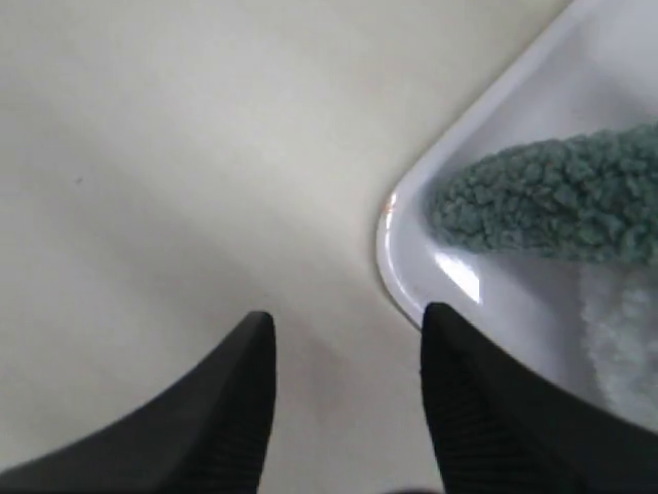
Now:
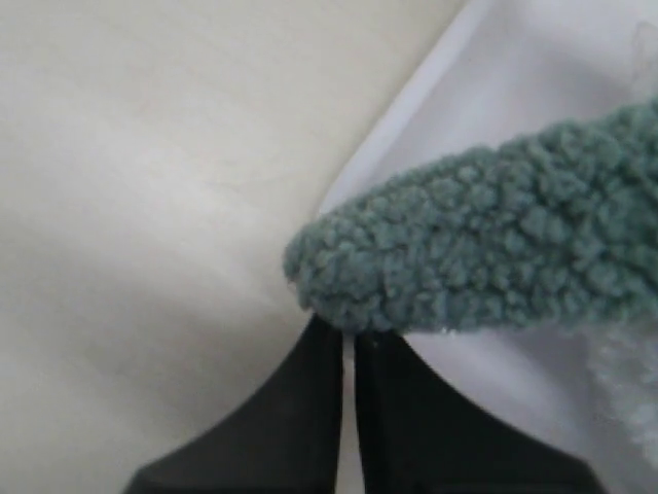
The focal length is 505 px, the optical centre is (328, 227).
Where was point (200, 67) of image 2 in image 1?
[399, 60]
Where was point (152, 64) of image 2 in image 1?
[362, 55]
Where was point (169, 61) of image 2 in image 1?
[375, 53]
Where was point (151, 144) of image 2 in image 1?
[355, 120]
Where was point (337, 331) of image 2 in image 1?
on the gripper
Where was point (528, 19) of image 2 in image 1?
out of view
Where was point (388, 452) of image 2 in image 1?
on the gripper
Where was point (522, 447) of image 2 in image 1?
on the gripper
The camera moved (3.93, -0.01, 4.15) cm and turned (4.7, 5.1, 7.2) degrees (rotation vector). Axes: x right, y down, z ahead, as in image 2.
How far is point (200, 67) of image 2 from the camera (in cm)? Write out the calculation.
Same point in image 1: (399, 60)
Lens distortion: small
Without the rotation = (399, 60) rotated by (-4.7, -5.1, -7.2) degrees = (334, 101)
Parallax in x = 334 - 200 = 134 px
Pixels from centre = 334 - 328 = 6 px
Depth = (focal length * move right - pixels from centre * move ahead) / parallax = (505 * 3.93 - 6 * 4.15) / 134 = (1984.65 - 24.9) / 134 = 1959.75 / 134 = 14.6 cm
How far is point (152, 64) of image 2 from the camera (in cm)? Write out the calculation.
Same point in image 1: (362, 55)
Lens distortion: small
Without the rotation = (362, 55) rotated by (-4.7, -5.1, -7.2) degrees = (298, 100)
Parallax in x = 298 - 152 = 146 px
Pixels from centre = 298 - 328 = -30 px
Depth = (focal length * move right - pixels from centre * move ahead) / parallax = (505 * 3.93 - (-30) * 4.15) / 146 = (1984.65 - (-124.5)) / 146 = 2109.15 / 146 = 14.4 cm
